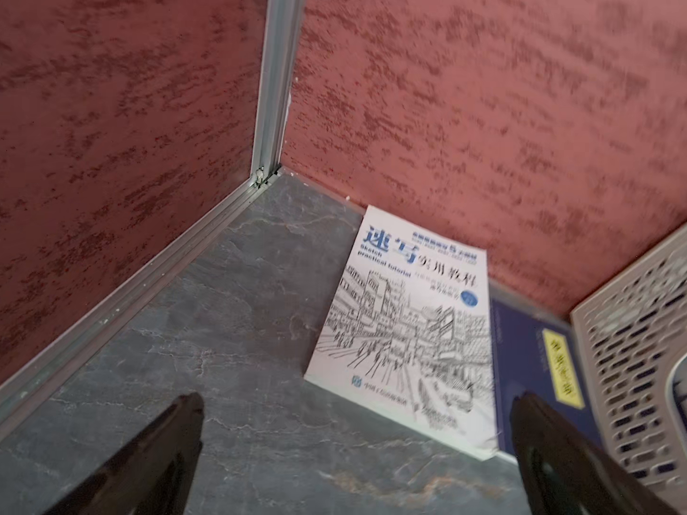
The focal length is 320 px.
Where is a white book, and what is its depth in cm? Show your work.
Position in the image: (403, 355)
Opposite edges: (334, 297), (492, 358)
Size in pixels = √((492 − 334)² + (358 − 297)²) = 169 px
Real size ≈ 19.1 cm
Distance = focal length × real size ÷ size in pixels = 320 × 19.1 ÷ 169 = 36.2 cm
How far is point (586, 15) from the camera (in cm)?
31.0
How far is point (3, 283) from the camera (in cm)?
23.2
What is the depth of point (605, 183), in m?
0.39
